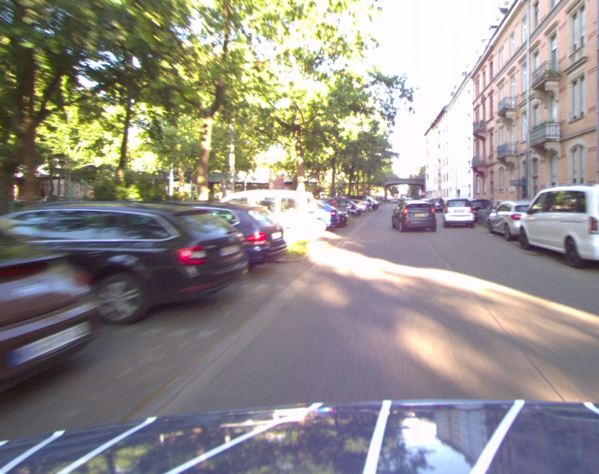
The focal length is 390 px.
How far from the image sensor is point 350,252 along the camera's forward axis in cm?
1267

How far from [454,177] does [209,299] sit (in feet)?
192

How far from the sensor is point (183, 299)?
204 inches

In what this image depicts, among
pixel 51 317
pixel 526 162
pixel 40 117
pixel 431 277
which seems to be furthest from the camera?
pixel 526 162

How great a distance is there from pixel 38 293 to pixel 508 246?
41.9 feet

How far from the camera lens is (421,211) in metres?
16.2

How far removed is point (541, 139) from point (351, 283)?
63.3ft

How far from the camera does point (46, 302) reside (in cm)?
377

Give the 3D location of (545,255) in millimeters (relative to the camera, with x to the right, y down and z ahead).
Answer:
(7136, 608, 10179)

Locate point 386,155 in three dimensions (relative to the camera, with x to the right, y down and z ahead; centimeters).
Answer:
(1006, -919, 4269)

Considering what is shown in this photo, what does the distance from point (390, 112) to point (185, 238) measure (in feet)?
59.8

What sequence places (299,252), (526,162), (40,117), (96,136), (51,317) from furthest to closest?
1. (96,136)
2. (526,162)
3. (40,117)
4. (299,252)
5. (51,317)

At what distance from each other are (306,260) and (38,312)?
7488 mm

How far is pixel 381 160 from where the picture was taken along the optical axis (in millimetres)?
43635

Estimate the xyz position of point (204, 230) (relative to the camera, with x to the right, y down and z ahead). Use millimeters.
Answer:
(-1198, -100, 5771)

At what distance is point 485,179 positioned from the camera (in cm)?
3830

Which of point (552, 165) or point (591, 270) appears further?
point (552, 165)

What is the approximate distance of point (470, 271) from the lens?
8387 mm

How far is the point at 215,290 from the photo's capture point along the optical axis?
546cm

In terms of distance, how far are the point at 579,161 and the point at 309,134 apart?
48.4 feet

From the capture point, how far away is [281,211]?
41.5 ft

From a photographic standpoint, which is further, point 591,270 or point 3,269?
point 591,270

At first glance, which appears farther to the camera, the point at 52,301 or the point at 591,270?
the point at 591,270
